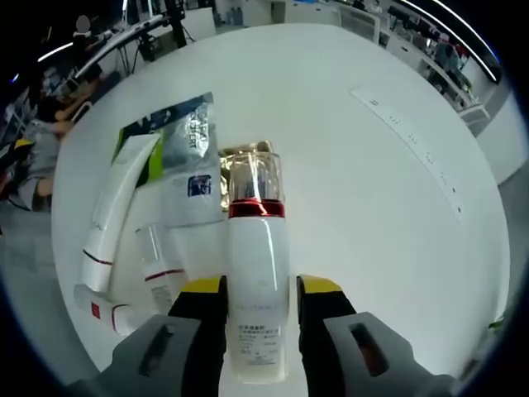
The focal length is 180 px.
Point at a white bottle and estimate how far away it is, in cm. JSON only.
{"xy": [258, 273], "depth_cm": 9.4}
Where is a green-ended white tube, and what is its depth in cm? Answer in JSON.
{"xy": [116, 198], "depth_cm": 13.2}
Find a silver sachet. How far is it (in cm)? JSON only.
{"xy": [190, 157], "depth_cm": 16.5}
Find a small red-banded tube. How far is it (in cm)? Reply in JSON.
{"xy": [157, 260], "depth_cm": 10.7}
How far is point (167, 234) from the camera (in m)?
0.140
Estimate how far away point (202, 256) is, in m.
0.134
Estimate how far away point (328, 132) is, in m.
0.179
